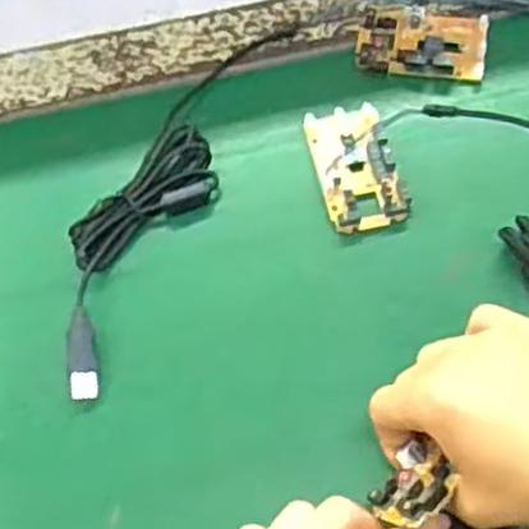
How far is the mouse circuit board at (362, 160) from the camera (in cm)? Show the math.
Endpoints: (338, 106), (376, 230)
Physical size ≈ 7.5 cm
Size in pixels = sqrt((376 - 338)^2 + (230 - 106)^2) = 130 px
Focal length ≈ 890 px
Distance from the camera = focal length * physical size / size in pixels = 890 * 7.5 / 130 = 51.3 cm
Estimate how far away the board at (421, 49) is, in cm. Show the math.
Endpoints: (356, 35), (487, 49)
Physical size ≈ 8.3 cm
Size in pixels = sqrt((487 - 356)^2 + (49 - 35)^2) = 132 px
Distance from the camera = focal length * physical size / size in pixels = 890 * 8.3 / 132 = 56.0 cm
